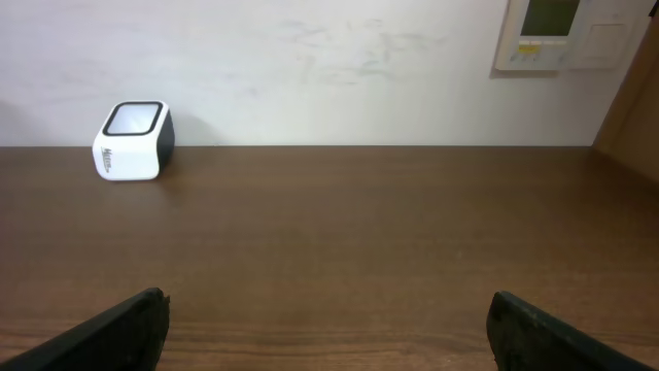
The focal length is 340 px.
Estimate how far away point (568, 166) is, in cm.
59.3
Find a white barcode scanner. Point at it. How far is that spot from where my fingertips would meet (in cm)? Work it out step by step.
Where the fingertips would meet: at (325, 307), depth ≈ 9.5 cm
White barcode scanner: at (134, 143), depth ≈ 48.1 cm
Forward = object depth - fingertip depth = 48.1 - 9.5 = 38.6 cm
Right of the fingertips ≈ -27.8 cm
Down from the fingertips ≈ -9.3 cm
Total distance = sqrt(forward^2 + right^2 + down^2) = sqrt(38.6^2 + (-27.8)^2 + (-9.3)^2) = 48.5 cm
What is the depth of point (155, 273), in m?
0.34
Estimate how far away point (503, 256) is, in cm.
37.5
